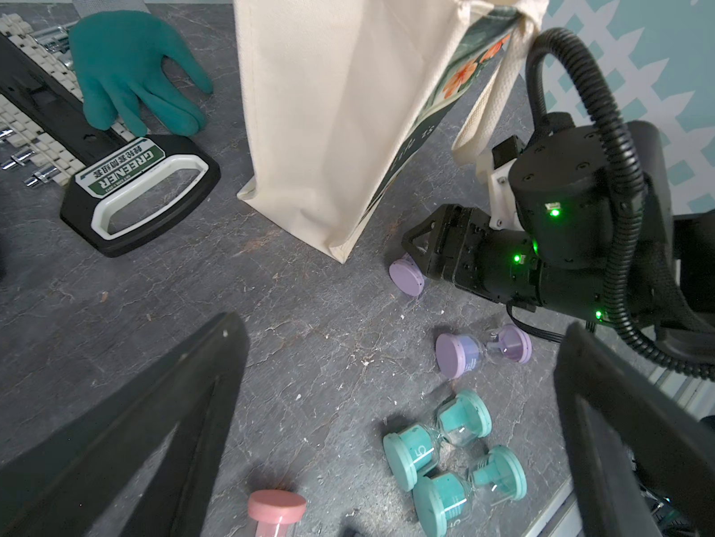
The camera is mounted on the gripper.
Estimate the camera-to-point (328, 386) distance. It's about 309 millimeters away.
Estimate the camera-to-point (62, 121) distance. It's about 303 millimeters away.
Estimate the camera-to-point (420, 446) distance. It's about 281 millimeters away.
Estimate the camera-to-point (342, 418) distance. It's about 300 millimeters away.
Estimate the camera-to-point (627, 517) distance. It's about 63 millimeters away.
